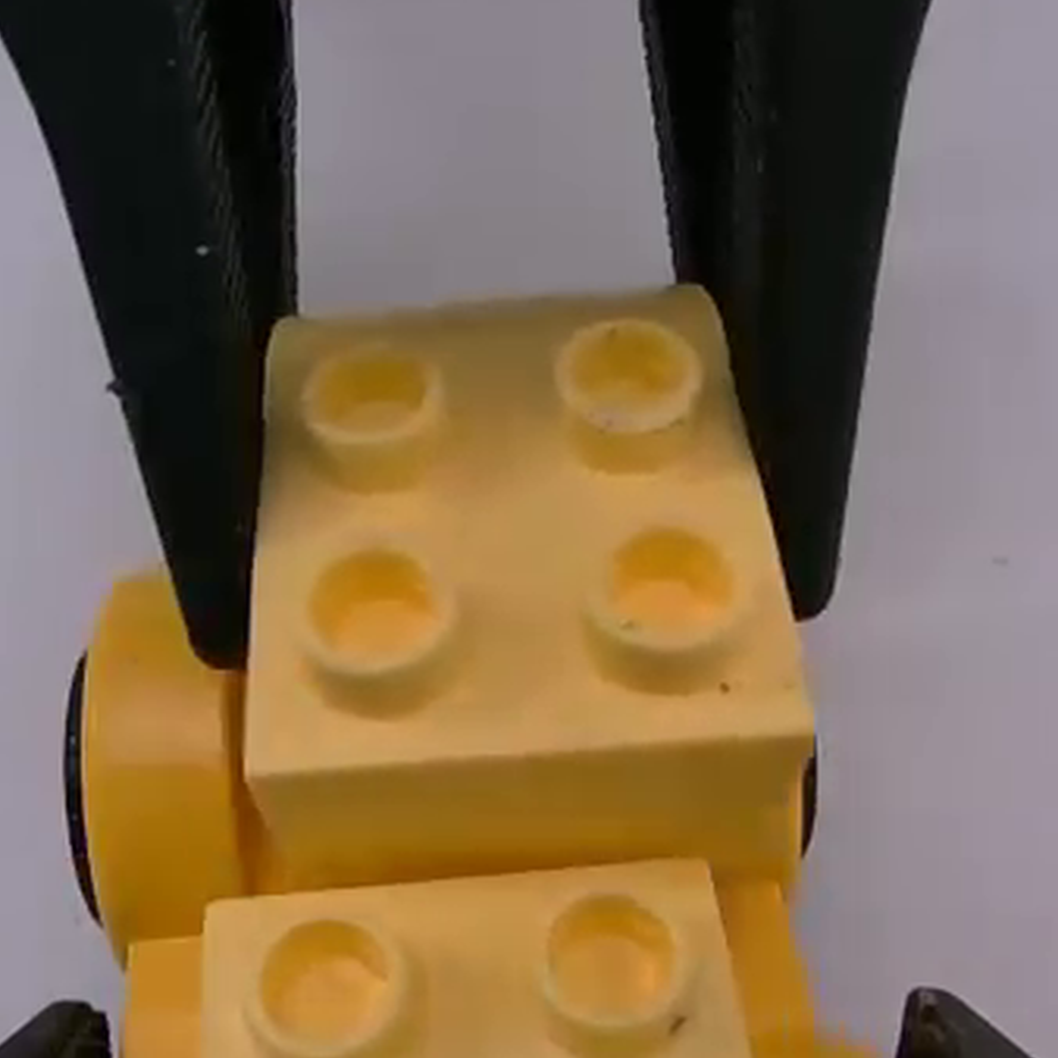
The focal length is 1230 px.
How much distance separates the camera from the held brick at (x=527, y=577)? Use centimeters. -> about 7.9 centimeters
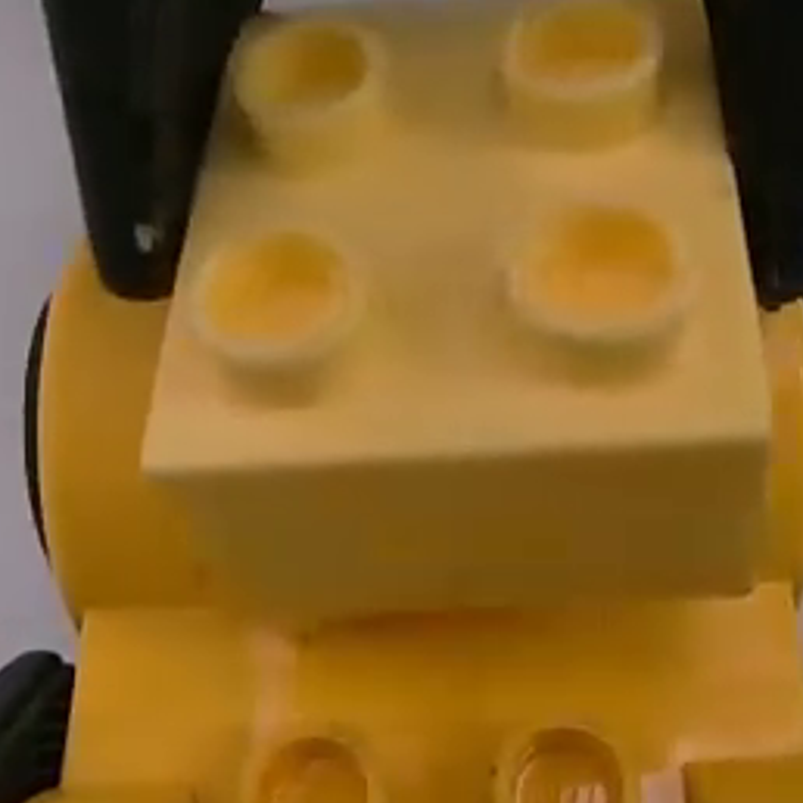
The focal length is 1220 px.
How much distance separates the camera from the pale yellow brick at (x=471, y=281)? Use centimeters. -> about 6.7 centimeters
